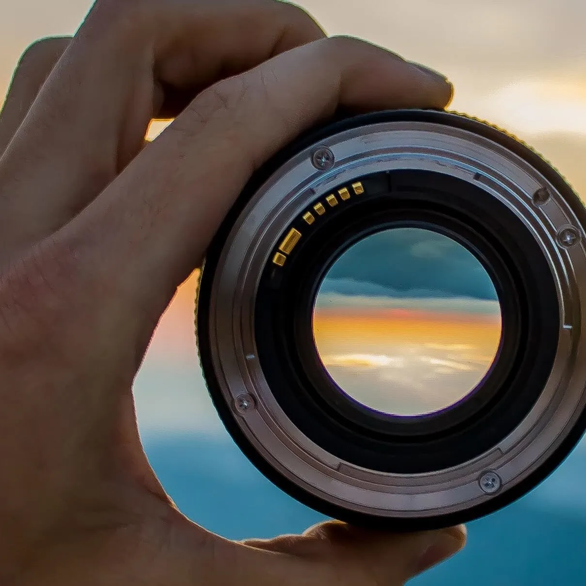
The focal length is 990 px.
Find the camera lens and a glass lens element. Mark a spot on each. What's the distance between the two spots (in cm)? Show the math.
Camera lens: pixel (405, 318), depth: about 17.1 cm
Glass lens element: pixel (408, 321), depth: about 17.1 cm
Gap in the image plane: about 0.1 cm
Depth gap = 17.1 - 17.1 = 0.0 cm
Straight-line distance = sqrt(gap in the image plane^2 + depth gap^2) = sqrt(0.1^2 + 0.0^2) = 0.1 cm
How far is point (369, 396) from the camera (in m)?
0.170
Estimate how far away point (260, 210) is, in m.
0.168
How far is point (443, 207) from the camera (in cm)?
16.9
